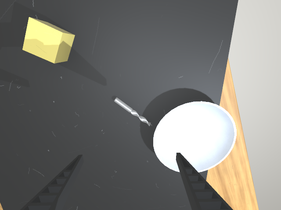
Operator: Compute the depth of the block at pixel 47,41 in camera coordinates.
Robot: 18.2 centimetres.
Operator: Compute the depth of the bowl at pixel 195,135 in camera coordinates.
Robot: 26.6 centimetres.
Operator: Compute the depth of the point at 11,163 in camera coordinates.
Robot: 28.5 centimetres.
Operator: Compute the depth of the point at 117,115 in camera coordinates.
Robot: 25.5 centimetres.
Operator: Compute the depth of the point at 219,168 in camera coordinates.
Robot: 29.6 centimetres.
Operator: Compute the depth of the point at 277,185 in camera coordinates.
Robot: 126.5 centimetres.
